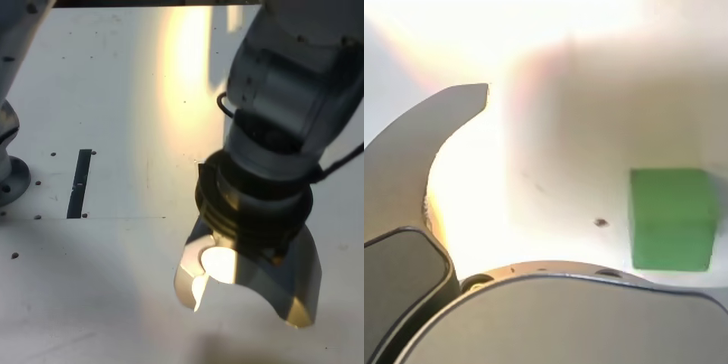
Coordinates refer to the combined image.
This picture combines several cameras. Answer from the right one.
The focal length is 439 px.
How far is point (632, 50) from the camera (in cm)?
20.9
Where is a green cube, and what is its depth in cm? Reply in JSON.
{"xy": [674, 219], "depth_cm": 21.4}
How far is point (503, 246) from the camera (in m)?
0.311
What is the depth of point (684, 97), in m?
0.216
